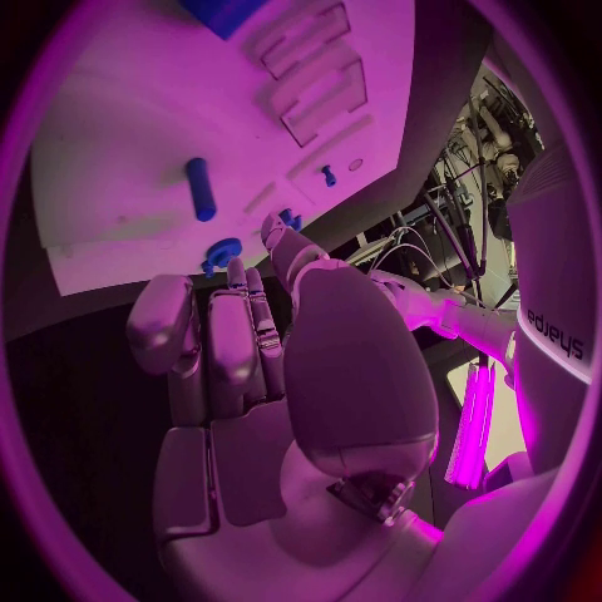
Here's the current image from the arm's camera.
What's the camera depth reading for the spot at (196,142)? Roughly is fine. Answer: 9 cm
What's the camera depth reading for the spot at (205,252)? Roughly is fine. Answer: 24 cm
What's the camera depth reading for the spot at (314,173)? Roughly is fine. Answer: 19 cm
What's the camera depth reading for the spot at (361,172)? Roughly is fine. Answer: 23 cm
What's the camera depth reading for the spot at (306,200)? Roughly is fine. Answer: 25 cm
What's the camera depth reading for the spot at (256,221)? Roughly is fine. Answer: 24 cm
Find the depth of the spot at (300,123). Roughly is fine. Answer: 10 cm
If you stretched a string from the spot at (196,142) straight to the spot at (300,123), how long would it be? Roughly is fine. Answer: 8 cm
